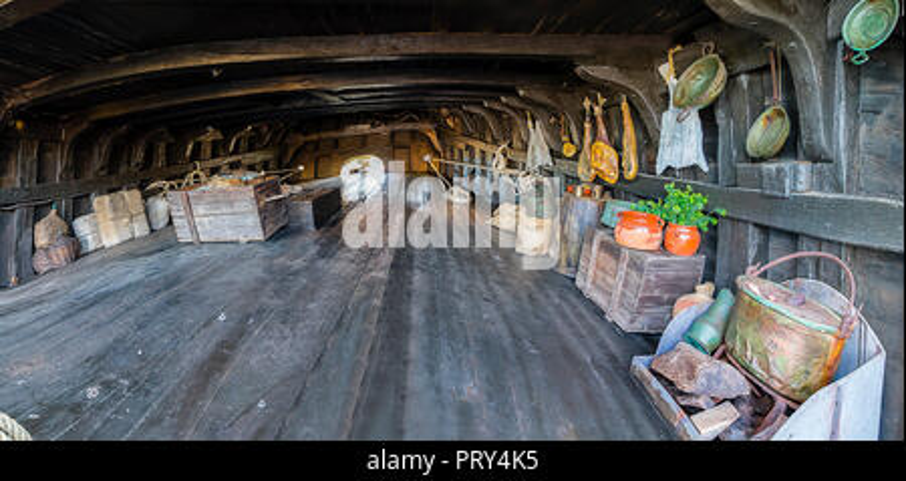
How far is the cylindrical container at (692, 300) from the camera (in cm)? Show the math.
Edges: (672, 306), (714, 288)
Real size ≈ 26.8 cm
Size in pixels = √((714 − 672)² + (306 − 288)²) = 46 px
Focal length ≈ 390 px
Distance = focal length × real size / size in pixels = 390 × 26.8 / 46 = 227.2 cm
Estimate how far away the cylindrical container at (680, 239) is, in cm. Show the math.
Edges: (663, 239), (701, 239)
Real size ≈ 23.6 cm
Size in pixels = 701 − 663 = 38 px
Distance = focal length × real size / size in pixels = 390 × 23.6 / 38 = 242.2 cm
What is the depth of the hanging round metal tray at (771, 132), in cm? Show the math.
Edges: (783, 106), (752, 158)
Real size ≈ 31.2 cm
Size in pixels = √((783 − 752)² + (158 − 106)²) = 61 px
Distance = focal length × real size / size in pixels = 390 × 31.2 / 61 = 199.5 cm
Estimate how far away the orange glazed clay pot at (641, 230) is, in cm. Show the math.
Edges: (613, 230), (663, 230)
Real size ≈ 32.7 cm
Size in pixels = 663 − 613 = 50 px
Distance = focal length × real size / size in pixels = 390 × 32.7 / 50 = 255.1 cm
